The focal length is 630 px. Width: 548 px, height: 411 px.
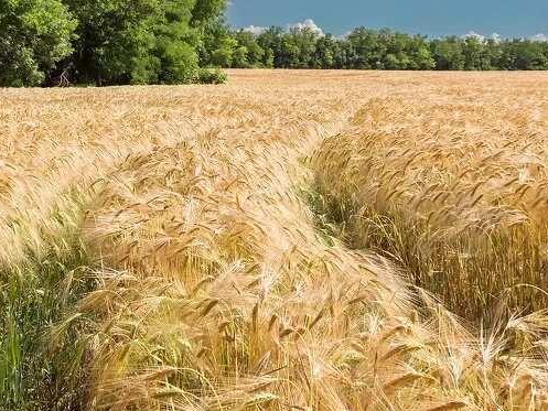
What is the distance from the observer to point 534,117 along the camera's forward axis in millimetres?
10243

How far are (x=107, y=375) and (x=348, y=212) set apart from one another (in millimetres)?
3635

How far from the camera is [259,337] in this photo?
208 cm

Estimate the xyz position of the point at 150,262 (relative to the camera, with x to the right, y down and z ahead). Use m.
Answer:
(-0.58, 0.26, 2.92)

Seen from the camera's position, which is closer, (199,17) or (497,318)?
(497,318)

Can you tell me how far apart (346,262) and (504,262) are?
1.38m

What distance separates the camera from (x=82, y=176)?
5.77m

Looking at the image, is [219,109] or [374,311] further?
[219,109]

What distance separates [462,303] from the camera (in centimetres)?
382

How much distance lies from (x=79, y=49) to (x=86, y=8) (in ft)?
13.1

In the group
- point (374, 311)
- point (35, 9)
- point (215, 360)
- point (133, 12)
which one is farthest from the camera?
point (133, 12)

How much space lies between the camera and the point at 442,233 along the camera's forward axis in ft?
12.6

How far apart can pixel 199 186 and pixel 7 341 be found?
1.69m

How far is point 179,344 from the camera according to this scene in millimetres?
2196

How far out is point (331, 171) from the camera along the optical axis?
6636mm

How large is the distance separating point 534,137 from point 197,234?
5260 mm

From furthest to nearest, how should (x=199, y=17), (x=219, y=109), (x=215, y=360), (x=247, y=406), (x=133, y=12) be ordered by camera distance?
1. (x=199, y=17)
2. (x=133, y=12)
3. (x=219, y=109)
4. (x=215, y=360)
5. (x=247, y=406)

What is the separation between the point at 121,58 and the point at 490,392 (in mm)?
37850

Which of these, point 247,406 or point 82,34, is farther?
point 82,34

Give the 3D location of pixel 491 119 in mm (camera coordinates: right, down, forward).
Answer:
(3299, -1357, 9835)

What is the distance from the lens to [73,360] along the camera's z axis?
268cm

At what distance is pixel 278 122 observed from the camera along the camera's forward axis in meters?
10.4

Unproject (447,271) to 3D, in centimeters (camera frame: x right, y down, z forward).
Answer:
(101, 37, 387)
